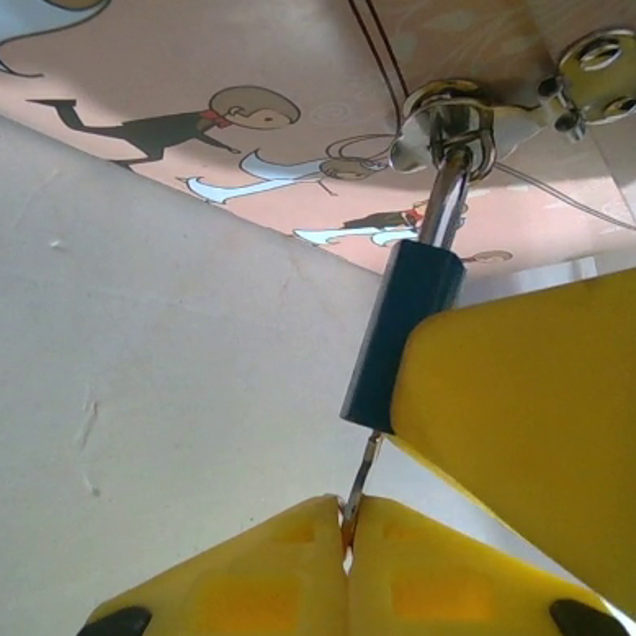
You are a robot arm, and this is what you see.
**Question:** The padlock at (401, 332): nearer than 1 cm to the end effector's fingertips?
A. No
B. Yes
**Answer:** A.

